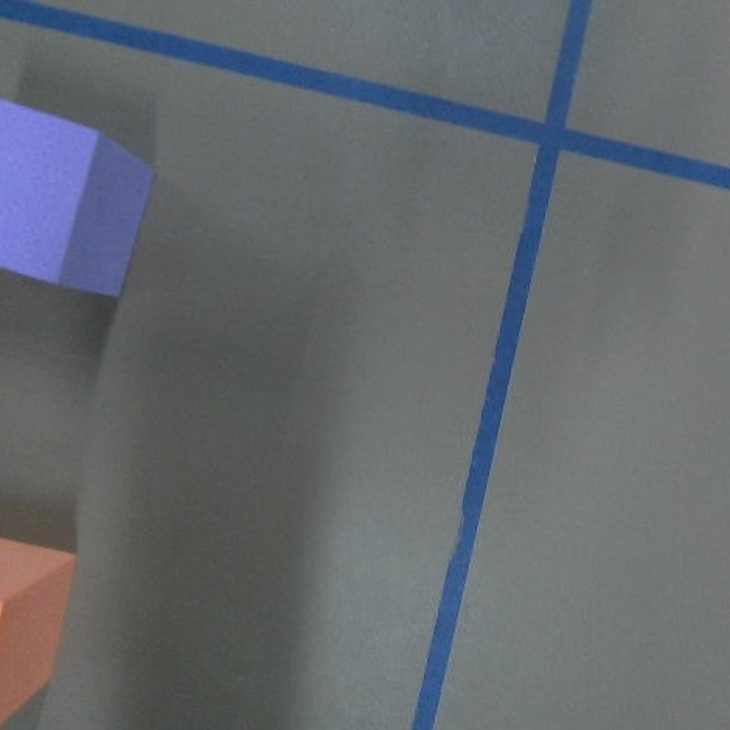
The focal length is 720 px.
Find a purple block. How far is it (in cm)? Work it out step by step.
Position in the image: (47, 198)
Endpoints: (7, 269), (56, 116)
Span in pixels = sqrt((56 - 7)^2 + (269 - 116)^2) = 161 px
Real span ≈ 6.1 cm
Distance = focal length * real span / span in pixels = 720 * 6.1 / 161 = 27.3 cm
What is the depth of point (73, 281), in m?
0.29
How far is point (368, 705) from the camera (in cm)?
34.6
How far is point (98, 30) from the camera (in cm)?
33.0
